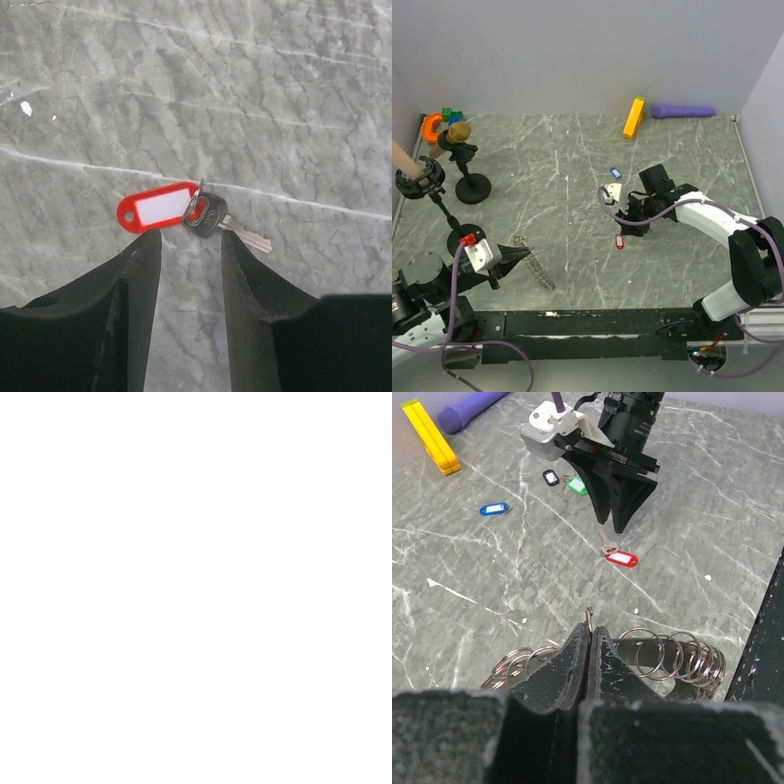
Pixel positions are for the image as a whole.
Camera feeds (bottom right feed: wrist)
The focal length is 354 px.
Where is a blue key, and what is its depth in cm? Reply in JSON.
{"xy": [494, 509], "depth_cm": 58.3}
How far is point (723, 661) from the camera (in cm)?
39.2
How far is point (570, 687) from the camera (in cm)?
8.3
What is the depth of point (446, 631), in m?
0.454
